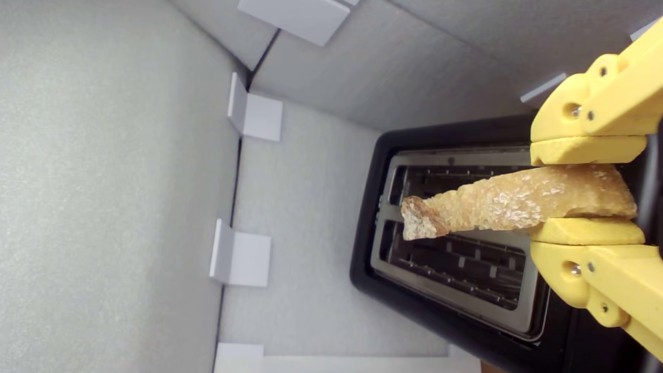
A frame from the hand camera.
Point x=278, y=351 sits 20.9 inches from the camera.
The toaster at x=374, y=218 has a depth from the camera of 21.8 inches.
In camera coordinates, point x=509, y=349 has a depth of 13.6 inches.
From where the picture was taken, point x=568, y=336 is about 11.9 inches away.
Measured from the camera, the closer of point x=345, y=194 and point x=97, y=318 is point x=97, y=318.
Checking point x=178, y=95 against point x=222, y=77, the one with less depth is point x=178, y=95.
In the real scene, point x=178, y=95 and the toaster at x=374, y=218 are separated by 11.8 inches, point to point.
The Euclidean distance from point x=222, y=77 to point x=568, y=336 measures 19.8 inches.
